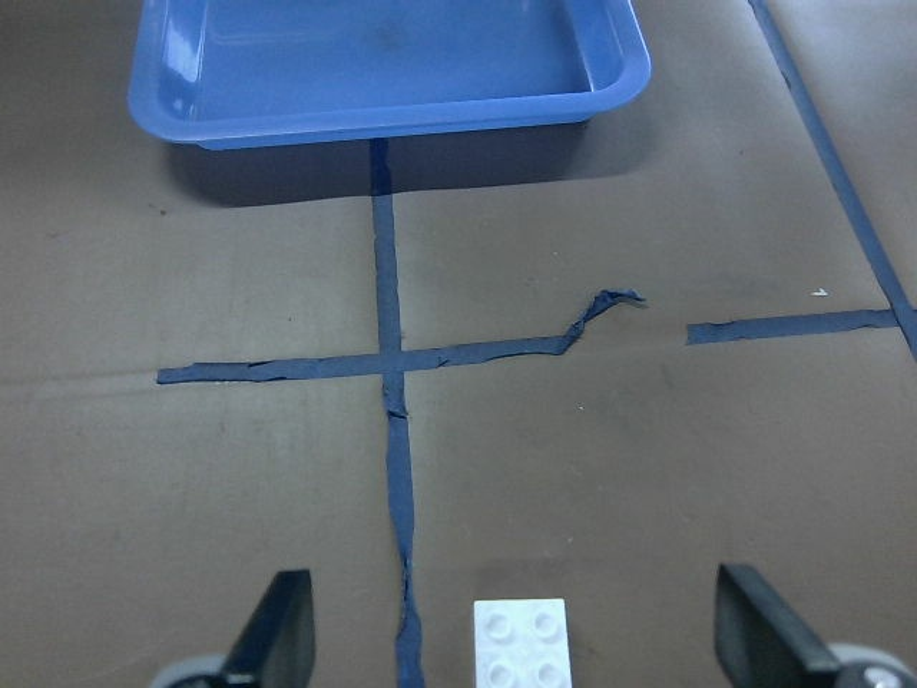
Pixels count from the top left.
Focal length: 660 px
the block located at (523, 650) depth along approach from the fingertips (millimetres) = 57
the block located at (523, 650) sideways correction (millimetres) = right: 8
